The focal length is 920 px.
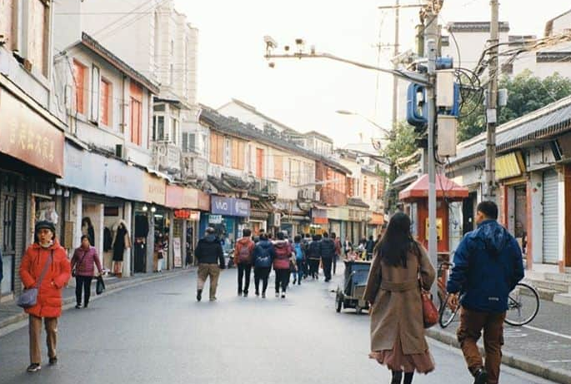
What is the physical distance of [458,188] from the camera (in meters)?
21.0

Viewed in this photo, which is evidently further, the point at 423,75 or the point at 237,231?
the point at 237,231

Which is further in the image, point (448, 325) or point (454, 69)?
point (454, 69)

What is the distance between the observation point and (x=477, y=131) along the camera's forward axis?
4452cm

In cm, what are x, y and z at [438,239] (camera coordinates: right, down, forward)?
(394, 122, 2360)

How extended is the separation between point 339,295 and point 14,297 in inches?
298

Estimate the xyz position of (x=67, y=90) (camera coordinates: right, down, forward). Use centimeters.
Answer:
(-634, -296, 2710)

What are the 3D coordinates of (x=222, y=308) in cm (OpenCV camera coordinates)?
(-133, 248, 1976)

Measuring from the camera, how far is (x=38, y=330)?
10.8 meters

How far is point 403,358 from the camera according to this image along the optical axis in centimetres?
875

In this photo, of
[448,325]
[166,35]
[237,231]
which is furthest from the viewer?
[237,231]

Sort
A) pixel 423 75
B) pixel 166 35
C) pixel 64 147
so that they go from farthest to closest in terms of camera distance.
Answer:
pixel 166 35 > pixel 64 147 > pixel 423 75

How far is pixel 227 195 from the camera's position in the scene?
53218 mm

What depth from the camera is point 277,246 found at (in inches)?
972

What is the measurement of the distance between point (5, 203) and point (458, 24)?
45673mm

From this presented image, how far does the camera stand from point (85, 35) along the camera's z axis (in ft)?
91.9

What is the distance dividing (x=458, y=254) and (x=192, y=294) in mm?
16210

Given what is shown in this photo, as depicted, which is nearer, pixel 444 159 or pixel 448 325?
pixel 448 325

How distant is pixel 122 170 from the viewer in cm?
3278

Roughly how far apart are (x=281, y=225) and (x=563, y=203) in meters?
47.3

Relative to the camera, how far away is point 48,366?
11027mm

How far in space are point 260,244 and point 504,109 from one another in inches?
914

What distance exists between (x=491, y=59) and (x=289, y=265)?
771 cm
